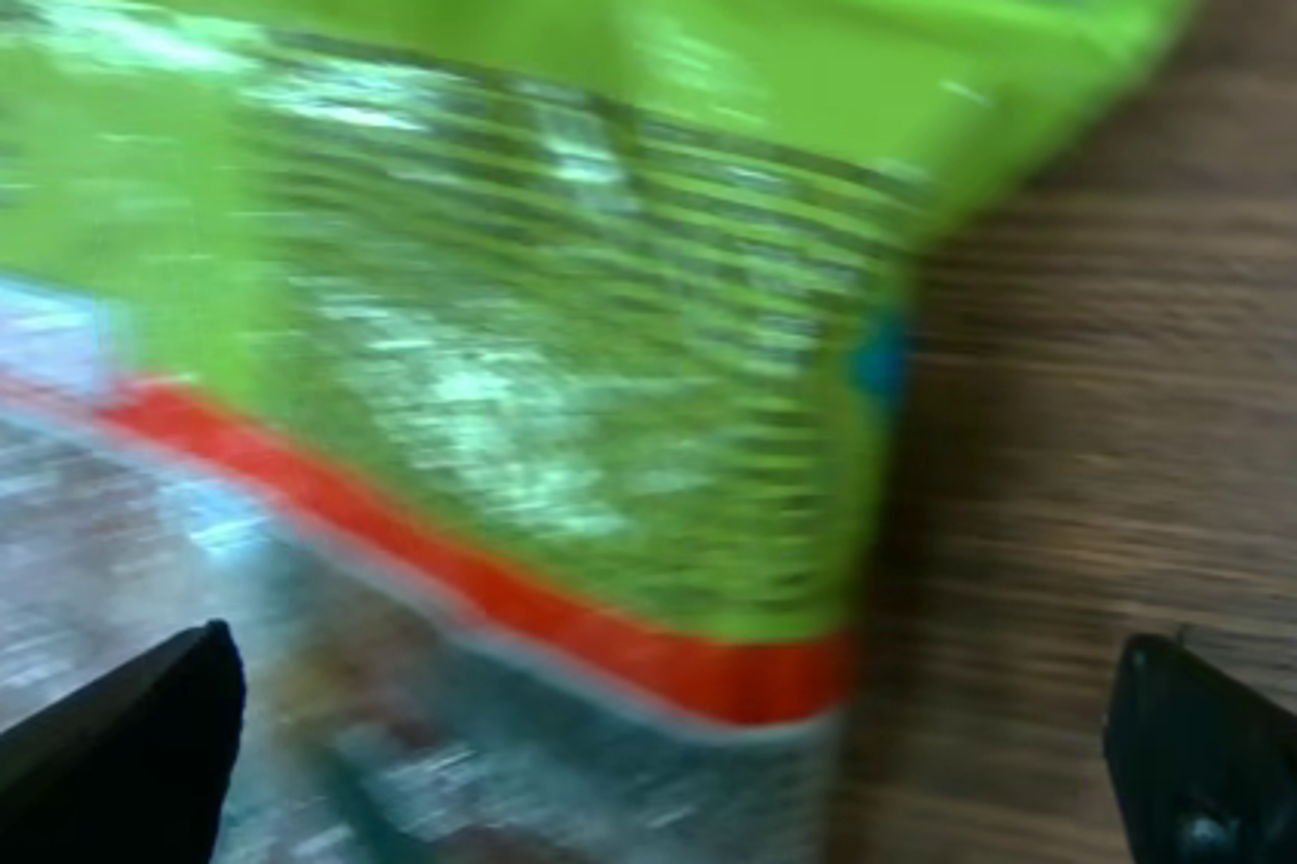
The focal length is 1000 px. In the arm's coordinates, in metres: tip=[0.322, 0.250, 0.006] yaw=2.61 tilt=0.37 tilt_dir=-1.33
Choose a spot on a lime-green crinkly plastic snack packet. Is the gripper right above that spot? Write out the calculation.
Lime-green crinkly plastic snack packet: pixel (398, 118)
Where the gripper would land: (670, 680)
Error right in the picture ≈ -0.024 m
Error up in the picture ≈ 0.053 m
Picture right, in the arm's axes = (cos(yaw), sin(yaw)) = (cos(2.61), sin(2.61)) = (-0.862, 0.507)
Picture up, in the arm's axes = (-sin(yaw), cos(yaw)) = (-0.507, -0.862)
Move = error right × picture right + error up × picture up = -0.024 × (-0.862, 0.507) + 0.053 × (-0.507, -0.862) = (-0.006, -0.058) m
New position = tip + move = (0.322, 0.250) + (-0.006, -0.058) = (0.316, 0.192) m
Length of the move = √((-0.006)² + (-0.058)²) = 0.058 m
Lined up (within 0.02 m)? 0.058 ≥ 0.02, so no
